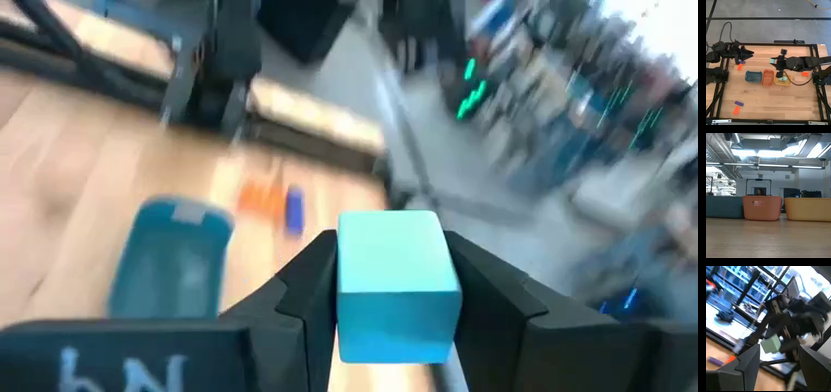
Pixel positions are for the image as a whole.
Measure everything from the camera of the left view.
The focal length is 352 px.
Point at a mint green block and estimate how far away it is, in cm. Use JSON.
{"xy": [395, 286], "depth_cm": 8.4}
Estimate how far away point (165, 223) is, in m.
0.412
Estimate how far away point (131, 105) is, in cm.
50.8
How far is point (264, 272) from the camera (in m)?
0.468
